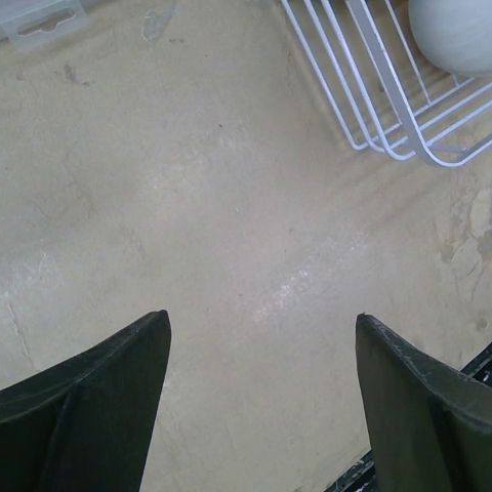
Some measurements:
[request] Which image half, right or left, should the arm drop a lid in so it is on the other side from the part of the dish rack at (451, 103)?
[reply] left
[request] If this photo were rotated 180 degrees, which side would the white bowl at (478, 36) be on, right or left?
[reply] left
